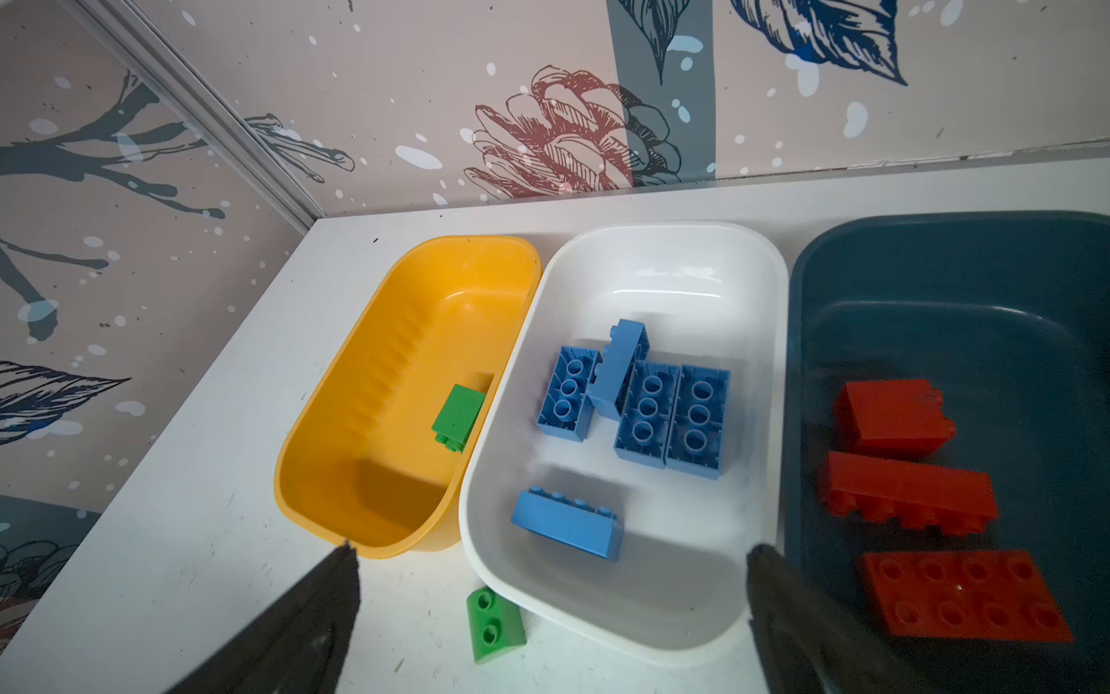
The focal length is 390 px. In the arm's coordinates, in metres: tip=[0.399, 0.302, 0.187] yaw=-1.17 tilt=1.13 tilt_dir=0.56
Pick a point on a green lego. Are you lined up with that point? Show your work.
Green lego: at (495, 615)
Going straight down, the gripper lands at: (648, 610)
Gap right in the image: about -0.084 m
Gap up in the image: about -0.001 m
Image right, in the arm's axes = (cos(yaw), sin(yaw)) = (cos(-1.17), sin(-1.17)) = (0.390, -0.921)
Image up, in the arm's axes = (-sin(yaw), cos(yaw)) = (0.921, 0.390)
Move = gap right * image right + gap up * image up = -0.084 * (0.390, -0.921) + (-0.001) * (0.921, 0.390) = (-0.034, 0.077) m
Target = tip + move = (0.399, 0.302) + (-0.034, 0.077) = (0.365, 0.379) m
Length of the move = sqrt((-0.034)^2 + 0.077^2) = 0.084 m
Lined up (within 0.02 m)? 0.084 >= 0.02, so no
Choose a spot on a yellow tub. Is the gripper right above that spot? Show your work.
Yellow tub: at (367, 480)
Going straight down, the gripper lands at: (648, 610)
Gap right in the image: about -0.221 m
Gap up in the image: about 0.094 m
Image right, in the arm's axes = (cos(yaw), sin(yaw)) = (cos(-1.17), sin(-1.17)) = (0.390, -0.921)
Image up, in the arm's axes = (-sin(yaw), cos(yaw)) = (0.921, 0.390)
Move = gap right * image right + gap up * image up = -0.221 * (0.390, -0.921) + 0.094 * (0.921, 0.390) = (0.000, 0.240) m
Target = tip + move = (0.399, 0.302) + (0.000, 0.240) = (0.399, 0.542) m
Length of the move = sqrt(0.000^2 + 0.240^2) = 0.240 m
Lined up (within 0.02 m)? 0.240 >= 0.02, so no
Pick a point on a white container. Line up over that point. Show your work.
White container: at (695, 280)
Going straight down, the gripper lands at: (648, 610)
Gap right in the image: about 0.072 m
Gap up in the image: about 0.201 m
Image right, in the arm's axes = (cos(yaw), sin(yaw)) = (cos(-1.17), sin(-1.17)) = (0.390, -0.921)
Image up, in the arm's axes = (-sin(yaw), cos(yaw)) = (0.921, 0.390)
Move = gap right * image right + gap up * image up = 0.072 * (0.390, -0.921) + 0.201 * (0.921, 0.390) = (0.213, 0.012) m
Target = tip + move = (0.399, 0.302) + (0.213, 0.012) = (0.612, 0.314) m
Length of the move = sqrt(0.213^2 + 0.012^2) = 0.213 m
Lined up before moving (within 0.02 m)? 0.213 >= 0.02, so no
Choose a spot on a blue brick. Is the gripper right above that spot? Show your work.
Blue brick: at (583, 526)
Going straight down, the gripper lands at: (648, 610)
Gap right in the image: about -0.027 m
Gap up in the image: about 0.037 m
Image right, in the arm's axes = (cos(yaw), sin(yaw)) = (cos(-1.17), sin(-1.17)) = (0.390, -0.921)
Image up, in the arm's axes = (-sin(yaw), cos(yaw)) = (0.921, 0.390)
Move = gap right * image right + gap up * image up = -0.027 * (0.390, -0.921) + 0.037 * (0.921, 0.390) = (0.024, 0.039) m
Target = tip + move = (0.399, 0.302) + (0.024, 0.039) = (0.423, 0.341) m
Length of the move = sqrt(0.024^2 + 0.039^2) = 0.046 m
Lined up (within 0.02 m)? 0.046 >= 0.02, so no
